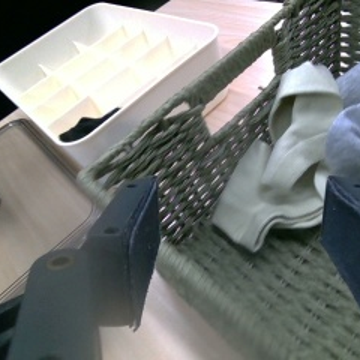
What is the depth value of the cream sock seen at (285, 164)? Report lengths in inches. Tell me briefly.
In camera coordinates, the cream sock seen at (285, 164) has a depth of 8.7 in.
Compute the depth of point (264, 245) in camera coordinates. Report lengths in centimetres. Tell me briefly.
In this image, the depth of point (264, 245) is roughly 23.9 cm.
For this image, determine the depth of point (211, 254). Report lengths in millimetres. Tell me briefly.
Point (211, 254) appears at a camera distance of 252 mm.
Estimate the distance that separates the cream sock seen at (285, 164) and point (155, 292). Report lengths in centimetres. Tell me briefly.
Going straight from the cream sock seen at (285, 164) to point (155, 292) covers 13.9 cm.
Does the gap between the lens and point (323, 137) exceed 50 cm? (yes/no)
No
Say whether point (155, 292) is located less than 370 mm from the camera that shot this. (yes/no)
Yes
